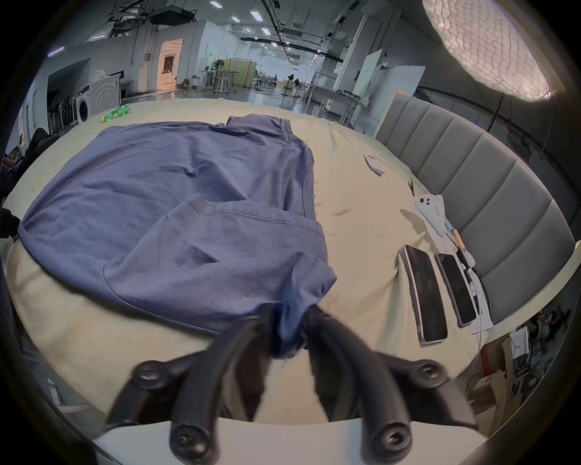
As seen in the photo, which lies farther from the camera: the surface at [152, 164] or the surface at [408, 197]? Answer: The surface at [408, 197].
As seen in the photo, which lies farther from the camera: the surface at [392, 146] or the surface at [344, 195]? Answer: The surface at [392, 146].
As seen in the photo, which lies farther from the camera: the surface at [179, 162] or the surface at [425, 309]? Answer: The surface at [179, 162].
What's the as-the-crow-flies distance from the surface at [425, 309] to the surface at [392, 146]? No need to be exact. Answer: 86cm.
